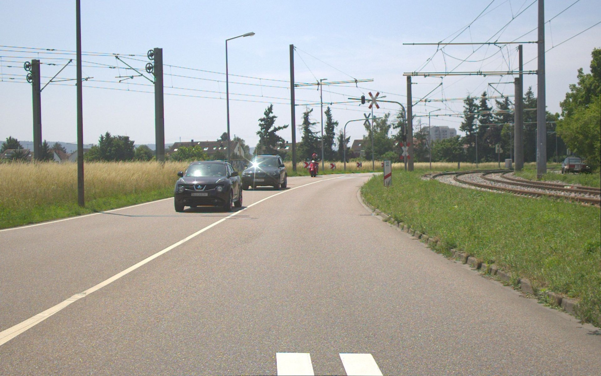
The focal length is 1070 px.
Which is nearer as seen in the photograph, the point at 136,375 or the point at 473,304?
the point at 136,375

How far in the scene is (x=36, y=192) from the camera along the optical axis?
111 ft

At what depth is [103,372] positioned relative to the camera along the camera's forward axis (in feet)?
26.4

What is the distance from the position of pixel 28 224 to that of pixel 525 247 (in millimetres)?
15002

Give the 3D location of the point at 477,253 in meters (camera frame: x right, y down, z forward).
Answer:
(2.80, 1.09, 16.78)

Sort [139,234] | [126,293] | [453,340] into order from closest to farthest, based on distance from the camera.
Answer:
[453,340], [126,293], [139,234]

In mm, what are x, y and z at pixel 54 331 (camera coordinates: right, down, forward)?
(-2328, 1390, 10227)

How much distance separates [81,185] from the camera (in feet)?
122

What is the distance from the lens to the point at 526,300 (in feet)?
41.5

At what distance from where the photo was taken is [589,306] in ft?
36.2

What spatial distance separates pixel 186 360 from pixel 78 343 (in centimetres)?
139

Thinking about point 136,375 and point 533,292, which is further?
point 533,292

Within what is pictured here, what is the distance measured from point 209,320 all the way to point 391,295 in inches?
119

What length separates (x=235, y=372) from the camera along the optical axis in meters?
8.05

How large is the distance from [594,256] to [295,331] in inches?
192

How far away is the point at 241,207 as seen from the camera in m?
34.0

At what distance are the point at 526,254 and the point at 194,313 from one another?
230 inches

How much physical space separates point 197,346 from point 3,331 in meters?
2.04

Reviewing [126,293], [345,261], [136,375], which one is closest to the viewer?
[136,375]

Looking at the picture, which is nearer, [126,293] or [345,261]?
[126,293]

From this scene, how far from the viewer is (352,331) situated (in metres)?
10.2

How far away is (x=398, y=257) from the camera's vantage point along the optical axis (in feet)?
59.6

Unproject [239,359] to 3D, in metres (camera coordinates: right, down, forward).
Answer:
(-0.47, 1.39, 8.56)
